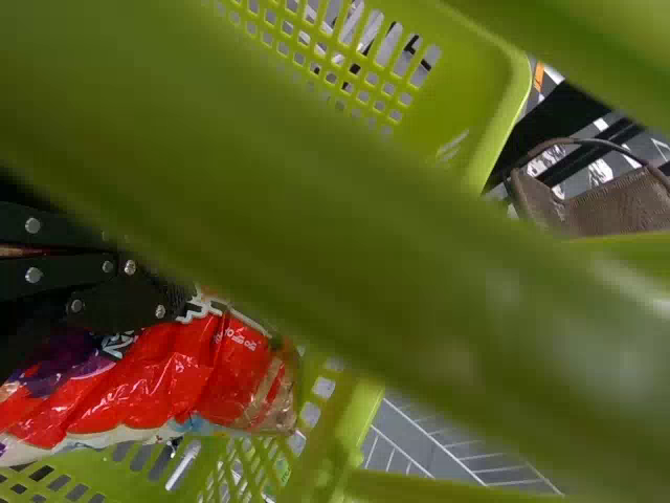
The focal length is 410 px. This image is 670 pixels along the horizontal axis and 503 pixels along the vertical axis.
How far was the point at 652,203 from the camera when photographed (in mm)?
1582

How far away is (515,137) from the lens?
1.55 m
